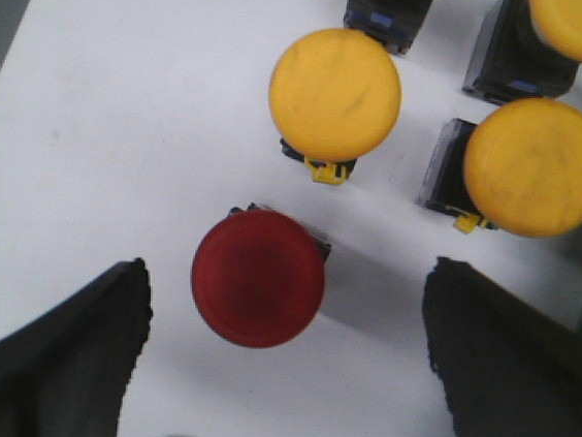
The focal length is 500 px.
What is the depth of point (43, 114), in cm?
22.6
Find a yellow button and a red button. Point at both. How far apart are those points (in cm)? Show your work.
Yellow button: pixel (537, 158), depth ≈ 13.9 cm
Red button: pixel (259, 267), depth ≈ 14.3 cm
Difference in the image plane ≈ 8.2 cm
Depth difference = 14.3 - 13.9 = 0.4 cm
Total distance = √(difference in the image plane² + depth difference²) = √(8.2² + 0.4²) = 8.2 cm
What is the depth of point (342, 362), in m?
0.214
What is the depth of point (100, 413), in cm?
9.3
